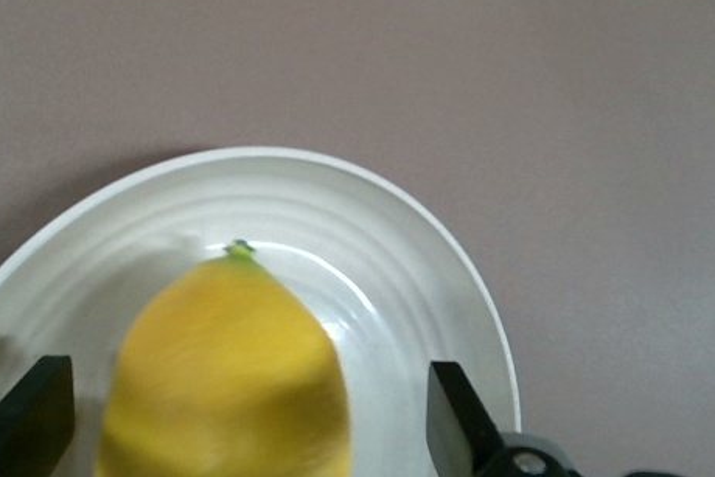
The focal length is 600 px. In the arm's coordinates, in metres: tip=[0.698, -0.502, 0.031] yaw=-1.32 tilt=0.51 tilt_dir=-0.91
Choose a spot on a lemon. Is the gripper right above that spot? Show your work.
Lemon: at (227, 420)
Where the gripper would land: (251, 389)
Offset right in the picture ≈ -0.017 m
Offset up in the picture ≈ 0.001 m
Picture right, in the arm's axes = (cos(yaw), sin(yaw)) = (cos(-1.32), sin(-1.32)) = (0.248, -0.969)
Picture up, in the arm's axes = (-sin(yaw), cos(yaw)) = (0.969, 0.248)
Move = offset right * picture right + offset up * picture up = -0.017 * (0.248, -0.969) + 0.001 * (0.969, 0.248) = (-0.003, 0.017) m
Target = tip + move = (0.698, -0.502) + (-0.003, 0.017) = (0.695, -0.485) m
Distance to move = sqrt((-0.003)^2 + 0.017^2) = 0.017 m
Lined up (within 0.02 m)? 0.017 < 0.02, so yes
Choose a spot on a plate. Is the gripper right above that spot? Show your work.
Plate: at (383, 275)
Where the gripper would land: (251, 389)
Offset right in the picture ≈ 0.057 m
Offset up in the picture ≈ 0.027 m
Picture right, in the arm's axes = (cos(yaw), sin(yaw)) = (cos(-1.32), sin(-1.32)) = (0.248, -0.969)
Picture up, in the arm's axes = (-sin(yaw), cos(yaw)) = (0.969, 0.248)
Move = offset right * picture right + offset up * picture up = 0.057 * (0.248, -0.969) + 0.027 * (0.969, 0.248) = (0.040, -0.049) m
Target = tip + move = (0.698, -0.502) + (0.040, -0.049) = (0.738, -0.551) m
Distance to move = sqrt(0.040^2 + (-0.049)^2) = 0.063 m
Lined up (within 0.02 m)? 0.063 >= 0.02, so no
